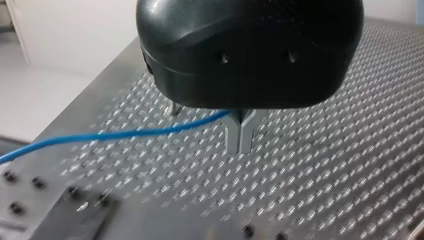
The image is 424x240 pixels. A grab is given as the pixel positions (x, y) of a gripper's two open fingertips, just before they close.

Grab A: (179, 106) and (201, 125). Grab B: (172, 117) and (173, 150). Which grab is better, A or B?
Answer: B

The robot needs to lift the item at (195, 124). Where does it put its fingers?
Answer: [[175, 143], [176, 122]]

